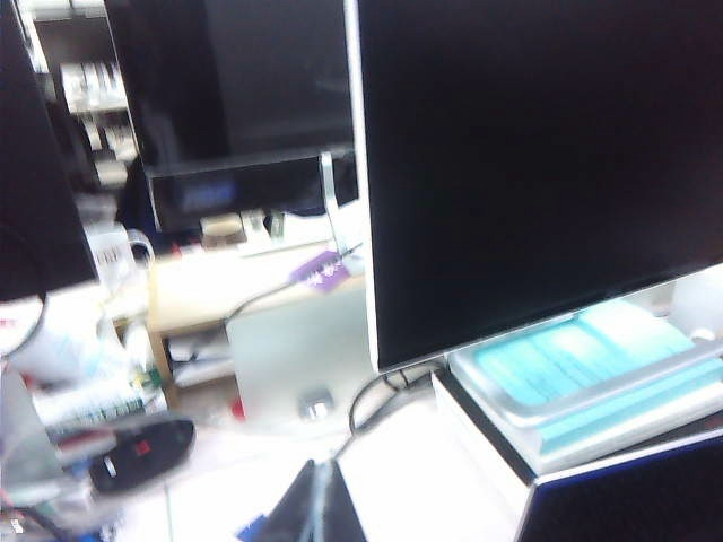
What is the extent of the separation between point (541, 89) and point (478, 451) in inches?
14.84

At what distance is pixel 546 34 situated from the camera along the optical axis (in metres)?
0.385

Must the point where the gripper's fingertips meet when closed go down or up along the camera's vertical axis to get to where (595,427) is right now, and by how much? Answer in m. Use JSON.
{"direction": "down", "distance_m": 0.113}

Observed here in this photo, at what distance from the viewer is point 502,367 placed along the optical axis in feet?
1.851

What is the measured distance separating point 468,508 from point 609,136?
0.380m

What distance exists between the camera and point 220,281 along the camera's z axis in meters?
0.690

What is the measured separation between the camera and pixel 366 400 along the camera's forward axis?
66.5cm

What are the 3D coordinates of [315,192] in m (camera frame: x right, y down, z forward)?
(-0.078, -0.112, 0.717)

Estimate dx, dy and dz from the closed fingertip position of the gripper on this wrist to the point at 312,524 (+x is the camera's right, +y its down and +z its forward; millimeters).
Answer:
(0, 2, -13)

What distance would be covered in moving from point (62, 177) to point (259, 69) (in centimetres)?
25.5

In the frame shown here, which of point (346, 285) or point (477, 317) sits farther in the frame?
point (346, 285)

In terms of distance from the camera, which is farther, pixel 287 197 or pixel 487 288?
pixel 287 197

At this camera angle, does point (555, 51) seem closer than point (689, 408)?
Yes

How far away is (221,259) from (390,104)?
46.7 centimetres

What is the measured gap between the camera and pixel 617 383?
0.529 meters

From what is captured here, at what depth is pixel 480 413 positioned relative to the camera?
57.2 centimetres

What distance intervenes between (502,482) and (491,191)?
308mm

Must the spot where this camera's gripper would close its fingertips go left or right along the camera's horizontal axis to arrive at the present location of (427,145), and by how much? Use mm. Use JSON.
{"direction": "right", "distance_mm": 51}

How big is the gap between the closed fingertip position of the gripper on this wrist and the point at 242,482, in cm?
52.3

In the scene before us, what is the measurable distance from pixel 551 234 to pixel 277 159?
0.376 meters

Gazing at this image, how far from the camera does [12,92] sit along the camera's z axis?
520 mm

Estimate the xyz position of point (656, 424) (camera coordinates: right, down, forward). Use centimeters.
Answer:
(29.4, 15.6, 53.0)

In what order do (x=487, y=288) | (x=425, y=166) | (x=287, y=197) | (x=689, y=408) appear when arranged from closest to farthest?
(x=425, y=166) < (x=487, y=288) < (x=689, y=408) < (x=287, y=197)

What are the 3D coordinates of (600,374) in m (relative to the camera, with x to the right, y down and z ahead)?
(0.245, 0.109, 0.550)

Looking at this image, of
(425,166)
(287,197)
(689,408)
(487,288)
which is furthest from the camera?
(287,197)

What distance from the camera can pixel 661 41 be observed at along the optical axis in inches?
16.83

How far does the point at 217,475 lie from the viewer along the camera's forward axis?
1.879 ft
